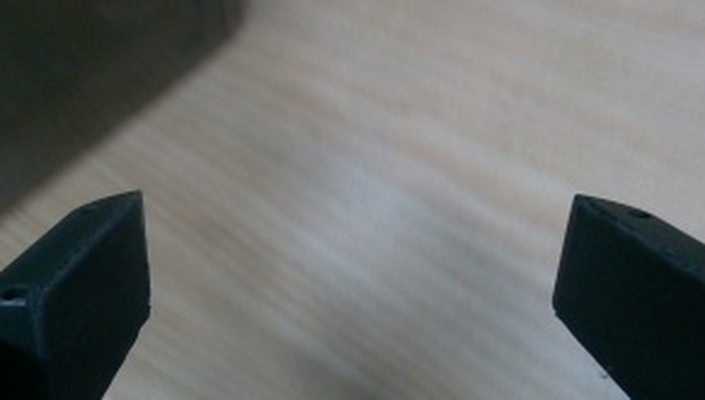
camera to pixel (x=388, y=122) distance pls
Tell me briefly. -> Pixel (x=388, y=122) sits 18.6 cm from the camera.
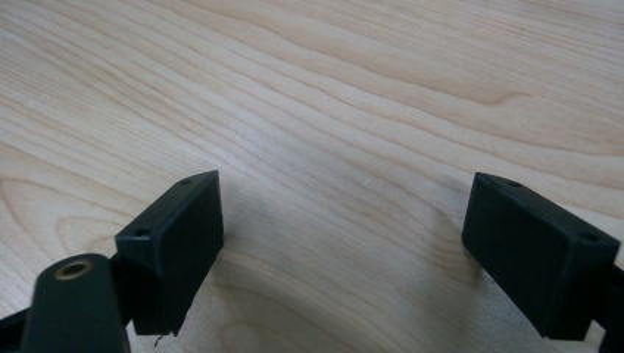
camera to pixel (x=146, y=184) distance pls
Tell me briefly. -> Pixel (x=146, y=184) sits 11.2 cm from the camera.
